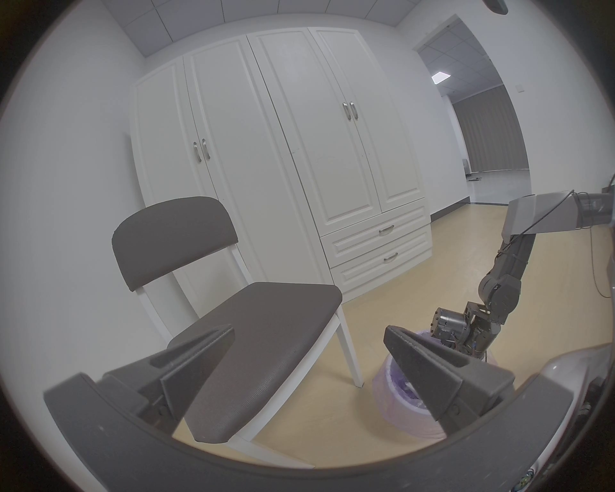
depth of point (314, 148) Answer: 74.7 centimetres.
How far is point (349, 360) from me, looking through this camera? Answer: 42.4 centimetres.
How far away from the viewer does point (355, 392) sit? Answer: 45.0 centimetres.
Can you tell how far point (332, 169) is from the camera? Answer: 78.8 centimetres.
